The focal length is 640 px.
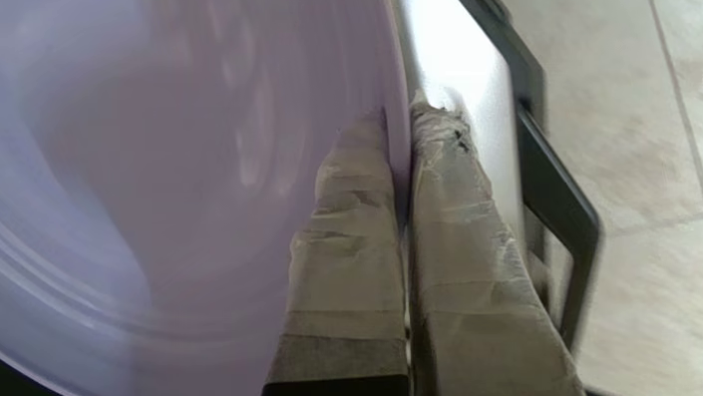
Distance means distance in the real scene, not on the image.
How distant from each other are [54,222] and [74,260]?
0.014 metres

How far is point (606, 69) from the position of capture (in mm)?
635

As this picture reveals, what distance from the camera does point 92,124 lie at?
0.656 feet

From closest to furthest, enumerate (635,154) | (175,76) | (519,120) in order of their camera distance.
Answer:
(175,76) < (519,120) < (635,154)

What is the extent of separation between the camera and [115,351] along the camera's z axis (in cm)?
20.9

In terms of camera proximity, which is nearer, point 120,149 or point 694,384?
point 120,149

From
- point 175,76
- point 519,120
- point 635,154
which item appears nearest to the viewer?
point 175,76

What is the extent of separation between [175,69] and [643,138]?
22.81 inches

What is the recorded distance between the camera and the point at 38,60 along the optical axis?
0.189 metres

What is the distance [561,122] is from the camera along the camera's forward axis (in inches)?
26.50

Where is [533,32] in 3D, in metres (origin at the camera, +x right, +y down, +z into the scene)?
(0.188, -0.170, 0.651)

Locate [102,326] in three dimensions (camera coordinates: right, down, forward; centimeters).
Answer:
(-8.2, 4.2, 21.3)

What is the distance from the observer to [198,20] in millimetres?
170

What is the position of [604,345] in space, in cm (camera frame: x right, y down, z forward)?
(29.3, 17.0, 74.9)

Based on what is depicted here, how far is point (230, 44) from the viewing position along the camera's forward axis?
0.554 feet

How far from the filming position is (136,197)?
0.684ft

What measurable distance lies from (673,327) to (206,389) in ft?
2.137

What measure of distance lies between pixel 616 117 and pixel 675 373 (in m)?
0.302

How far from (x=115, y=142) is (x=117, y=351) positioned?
68 millimetres

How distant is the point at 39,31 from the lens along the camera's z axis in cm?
18.5

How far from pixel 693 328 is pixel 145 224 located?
2.185 feet

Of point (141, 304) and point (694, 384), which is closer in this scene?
point (141, 304)
